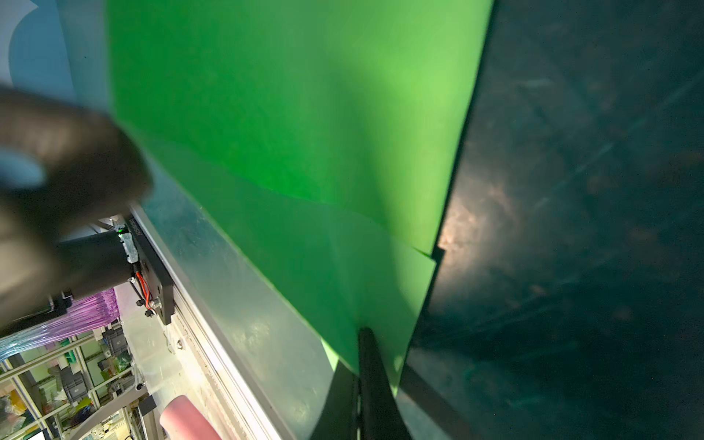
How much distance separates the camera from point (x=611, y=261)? I'd say 0.049 meters.
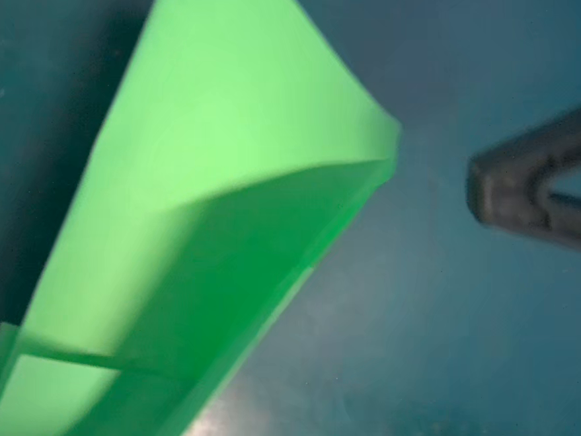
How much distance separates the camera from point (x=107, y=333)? I'd say 0.099 meters.
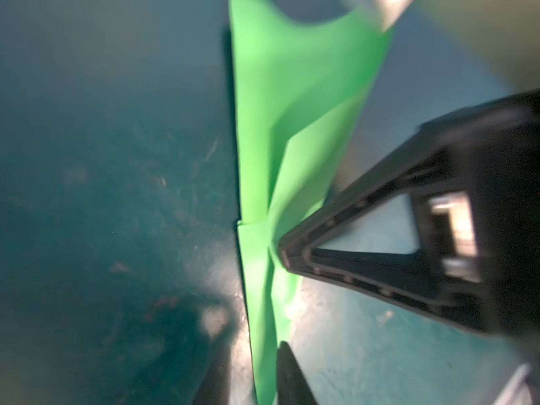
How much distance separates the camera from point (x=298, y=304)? I'd say 0.129 meters.
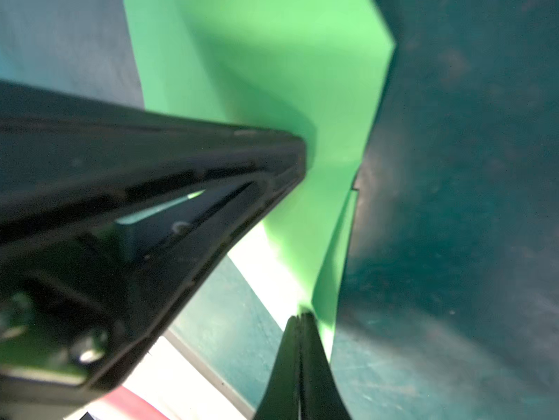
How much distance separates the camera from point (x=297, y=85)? I'd say 0.071 meters.
